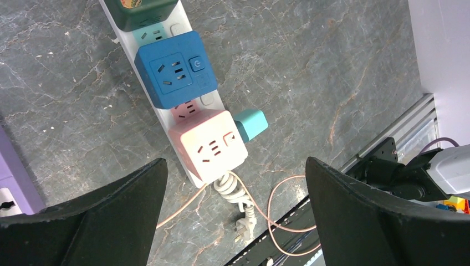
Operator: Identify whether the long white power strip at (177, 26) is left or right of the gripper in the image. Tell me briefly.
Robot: I'd say left.
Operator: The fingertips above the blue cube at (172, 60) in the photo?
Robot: No.
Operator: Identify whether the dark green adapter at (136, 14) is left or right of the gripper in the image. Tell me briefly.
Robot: I'd say left.
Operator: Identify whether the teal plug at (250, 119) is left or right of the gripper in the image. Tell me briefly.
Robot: I'd say right.
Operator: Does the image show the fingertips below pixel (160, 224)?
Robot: No.
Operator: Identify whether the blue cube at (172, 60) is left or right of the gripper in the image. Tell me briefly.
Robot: I'd say left.
